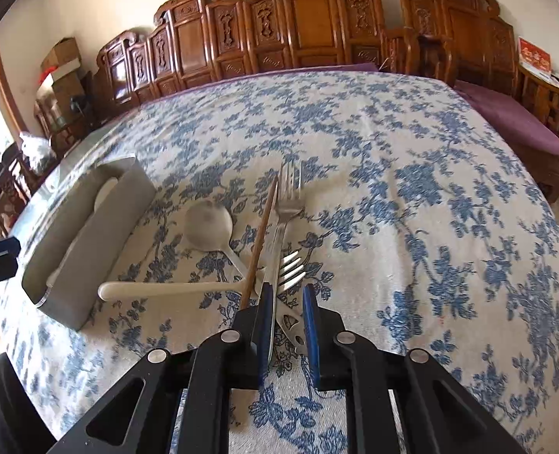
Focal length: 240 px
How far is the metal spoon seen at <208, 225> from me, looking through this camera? 21.2 centimetres
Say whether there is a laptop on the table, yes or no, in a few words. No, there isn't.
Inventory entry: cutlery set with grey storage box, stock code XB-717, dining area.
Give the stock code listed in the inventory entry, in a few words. XB-717
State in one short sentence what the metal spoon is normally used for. It is used for scooping up and eating food.
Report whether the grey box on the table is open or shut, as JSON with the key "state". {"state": "open"}
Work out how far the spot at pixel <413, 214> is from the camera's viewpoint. 18.0 centimetres
